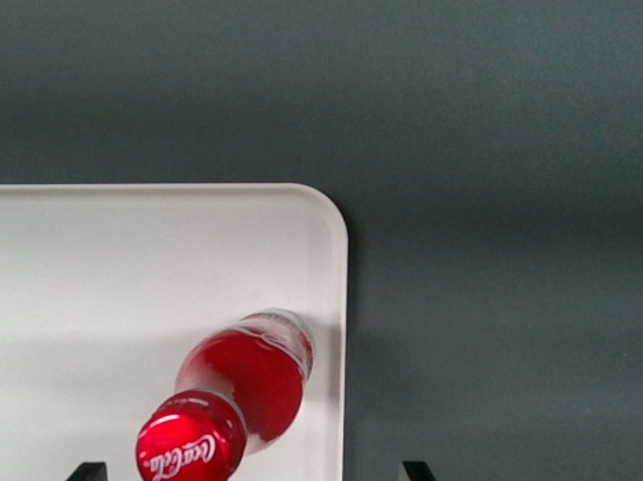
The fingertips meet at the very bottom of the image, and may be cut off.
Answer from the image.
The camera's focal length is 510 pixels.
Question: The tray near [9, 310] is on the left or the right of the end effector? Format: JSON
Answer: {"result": "left"}

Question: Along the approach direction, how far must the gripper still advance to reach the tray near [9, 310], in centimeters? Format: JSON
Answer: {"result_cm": 18.3}

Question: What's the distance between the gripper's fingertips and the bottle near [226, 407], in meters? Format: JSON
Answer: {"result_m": 0.023}

